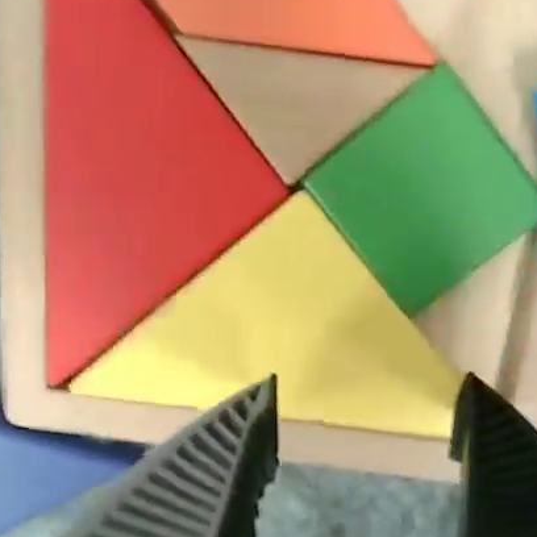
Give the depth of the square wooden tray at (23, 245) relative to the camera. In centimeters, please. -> 12.8 centimeters
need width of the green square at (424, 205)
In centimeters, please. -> 3.7 centimeters
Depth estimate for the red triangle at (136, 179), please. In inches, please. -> 4.9 inches
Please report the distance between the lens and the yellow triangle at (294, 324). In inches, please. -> 5.2 inches
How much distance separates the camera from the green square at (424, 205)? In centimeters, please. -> 12.2 centimeters
